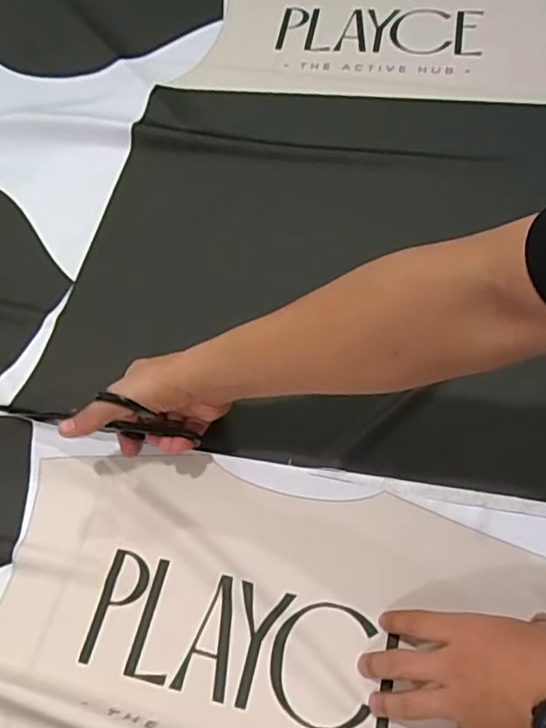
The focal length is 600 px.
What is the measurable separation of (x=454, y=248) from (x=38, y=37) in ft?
2.523

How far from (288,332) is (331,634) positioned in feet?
0.809

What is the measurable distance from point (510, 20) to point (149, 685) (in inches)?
34.99

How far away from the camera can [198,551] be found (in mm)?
520

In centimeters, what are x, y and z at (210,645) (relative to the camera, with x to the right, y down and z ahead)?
(-4.8, 22.5, 48.9)

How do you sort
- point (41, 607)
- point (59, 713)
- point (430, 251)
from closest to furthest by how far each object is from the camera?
1. point (430, 251)
2. point (59, 713)
3. point (41, 607)

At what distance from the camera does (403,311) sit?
0.372 m

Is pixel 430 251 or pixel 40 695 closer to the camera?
pixel 430 251

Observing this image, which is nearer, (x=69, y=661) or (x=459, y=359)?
(x=459, y=359)

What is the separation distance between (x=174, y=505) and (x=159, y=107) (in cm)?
51.6

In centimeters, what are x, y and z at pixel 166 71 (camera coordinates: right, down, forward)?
(-13.7, -38.8, 80.3)

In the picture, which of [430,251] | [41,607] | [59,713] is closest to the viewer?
[430,251]

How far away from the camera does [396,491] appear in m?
0.520

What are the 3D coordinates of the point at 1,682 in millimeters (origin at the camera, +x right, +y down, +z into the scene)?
(-211, 250, 491)

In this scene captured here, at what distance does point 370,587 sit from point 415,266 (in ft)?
0.902

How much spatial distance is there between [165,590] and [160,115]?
56.7 centimetres

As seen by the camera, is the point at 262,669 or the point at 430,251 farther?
the point at 262,669

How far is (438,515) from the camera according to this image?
0.507 meters

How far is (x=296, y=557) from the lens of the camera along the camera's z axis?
507 mm

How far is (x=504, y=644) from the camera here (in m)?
0.383

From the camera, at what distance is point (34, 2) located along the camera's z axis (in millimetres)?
914

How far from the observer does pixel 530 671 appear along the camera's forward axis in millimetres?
360

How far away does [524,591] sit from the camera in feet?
1.546
